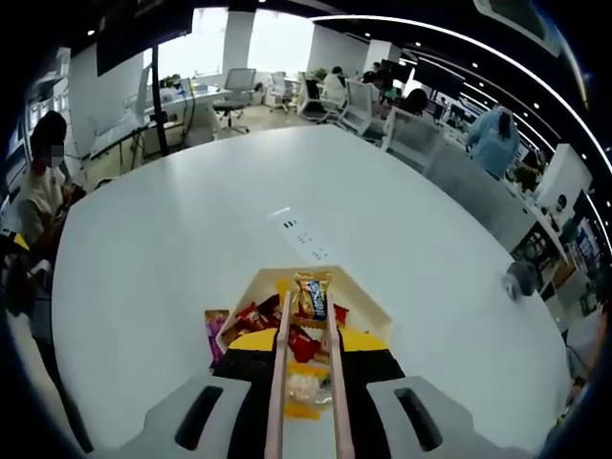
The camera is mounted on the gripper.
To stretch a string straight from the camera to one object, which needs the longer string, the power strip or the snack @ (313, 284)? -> The power strip
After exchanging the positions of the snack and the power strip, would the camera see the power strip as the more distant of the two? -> No
